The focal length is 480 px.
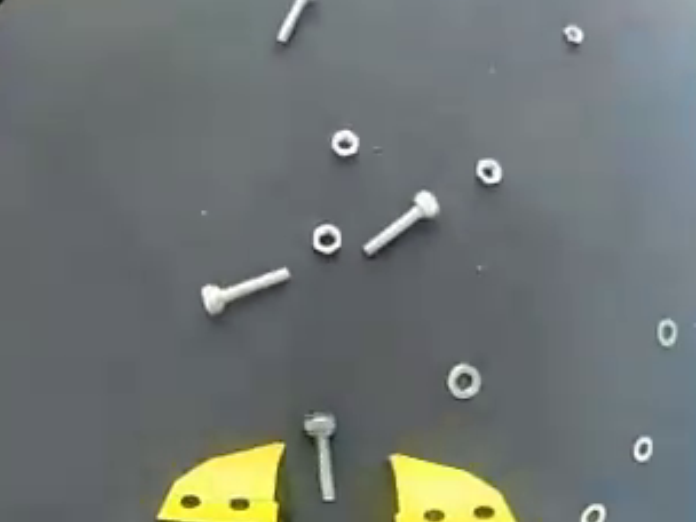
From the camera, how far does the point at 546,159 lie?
151mm

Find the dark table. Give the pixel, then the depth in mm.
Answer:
[49,349], 126 mm

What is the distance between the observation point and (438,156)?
148 mm

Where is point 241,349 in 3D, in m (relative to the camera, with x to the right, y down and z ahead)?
(-0.030, 0.025, 0.132)

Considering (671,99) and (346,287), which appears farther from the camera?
(671,99)

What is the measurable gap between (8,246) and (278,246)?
0.09 m

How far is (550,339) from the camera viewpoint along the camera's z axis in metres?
0.14

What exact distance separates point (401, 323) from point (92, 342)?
0.09 meters

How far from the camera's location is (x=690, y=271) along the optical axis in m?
0.15

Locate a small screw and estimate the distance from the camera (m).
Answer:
[323,454], 0.127 m

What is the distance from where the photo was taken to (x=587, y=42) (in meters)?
0.16

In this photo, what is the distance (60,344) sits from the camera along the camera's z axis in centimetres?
12.7

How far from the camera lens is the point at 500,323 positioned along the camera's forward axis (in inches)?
5.49

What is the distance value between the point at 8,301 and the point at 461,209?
0.483 feet

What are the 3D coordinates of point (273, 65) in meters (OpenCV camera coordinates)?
(-0.025, -0.064, 0.149)

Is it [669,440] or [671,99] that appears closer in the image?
[669,440]

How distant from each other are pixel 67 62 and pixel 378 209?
12.4 cm

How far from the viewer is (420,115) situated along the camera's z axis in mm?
150
